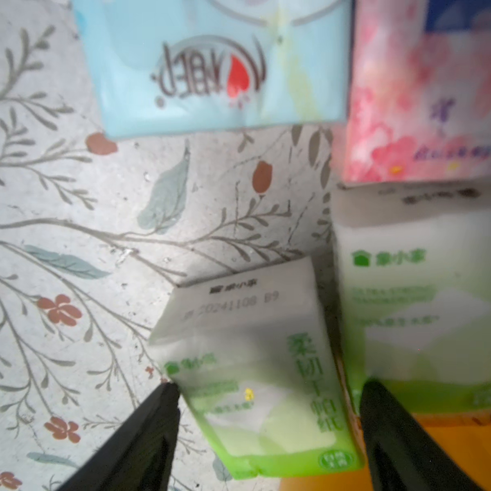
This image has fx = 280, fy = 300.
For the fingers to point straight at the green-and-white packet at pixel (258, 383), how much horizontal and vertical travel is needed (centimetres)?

left: 0.5 cm, up: 1.2 cm

